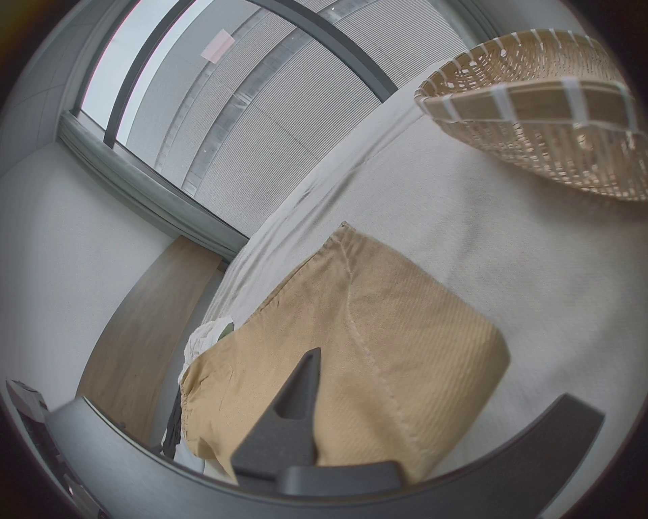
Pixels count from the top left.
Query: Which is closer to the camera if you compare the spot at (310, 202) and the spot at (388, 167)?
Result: the spot at (388, 167)
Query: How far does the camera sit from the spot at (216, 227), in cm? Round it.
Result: about 112 centimeters
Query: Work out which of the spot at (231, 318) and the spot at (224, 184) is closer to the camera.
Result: the spot at (231, 318)
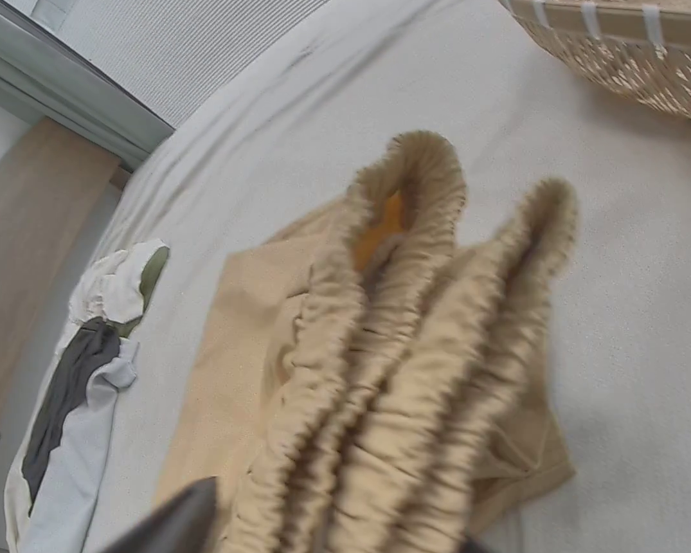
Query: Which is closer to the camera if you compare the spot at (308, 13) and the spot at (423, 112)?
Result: the spot at (423, 112)
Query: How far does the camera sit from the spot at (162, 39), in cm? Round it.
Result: about 96 centimeters
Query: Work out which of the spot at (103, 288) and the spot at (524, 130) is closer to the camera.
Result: the spot at (524, 130)
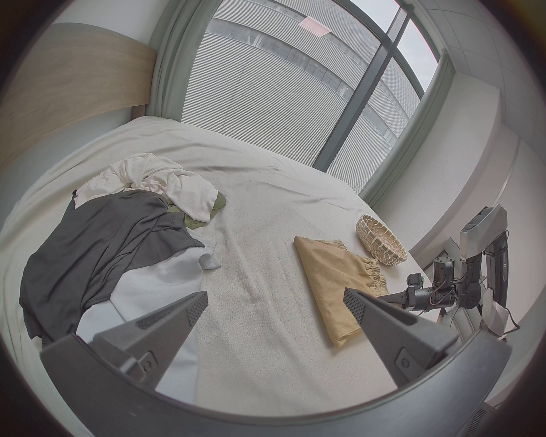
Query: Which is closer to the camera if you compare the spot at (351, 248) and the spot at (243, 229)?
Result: the spot at (243, 229)
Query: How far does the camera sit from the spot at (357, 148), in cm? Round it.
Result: about 133 centimeters
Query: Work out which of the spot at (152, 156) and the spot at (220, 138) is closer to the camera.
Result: the spot at (152, 156)
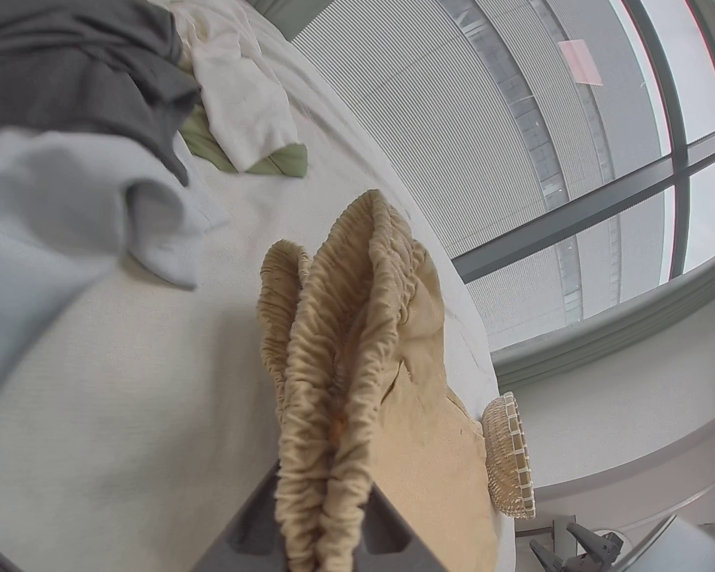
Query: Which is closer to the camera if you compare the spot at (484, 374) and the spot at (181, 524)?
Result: the spot at (181, 524)
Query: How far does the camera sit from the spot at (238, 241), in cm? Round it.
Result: about 14 centimeters
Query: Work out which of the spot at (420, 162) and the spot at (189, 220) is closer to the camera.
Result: the spot at (189, 220)
